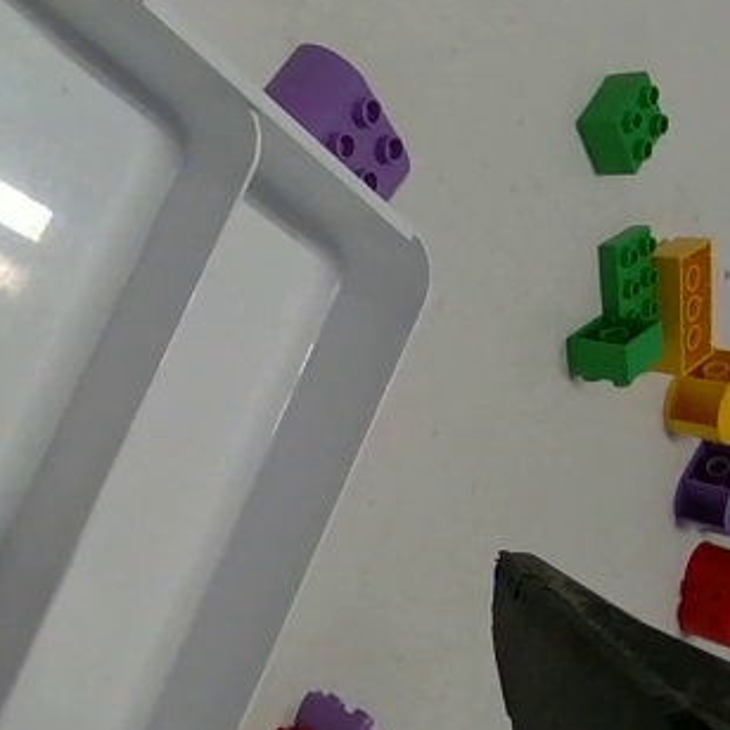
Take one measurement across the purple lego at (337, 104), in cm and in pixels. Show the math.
Physical size ≈ 5.7 cm
Opposite edges: (287, 58), (409, 170)
Size in the image = sqrt((409 - 287)^2 + (170 - 58)^2) = 166 px
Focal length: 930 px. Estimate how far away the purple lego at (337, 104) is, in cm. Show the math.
Distance from the camera = focal length * physical size / size in the image = 930 * 5.7 / 166 = 31.9 cm
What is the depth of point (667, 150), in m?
0.465
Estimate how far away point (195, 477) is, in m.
0.319
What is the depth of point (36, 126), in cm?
25.5
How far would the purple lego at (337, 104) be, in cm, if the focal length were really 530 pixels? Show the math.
Distance from the camera = focal length * physical size / size in the image = 530 * 5.7 / 166 = 18.2 cm
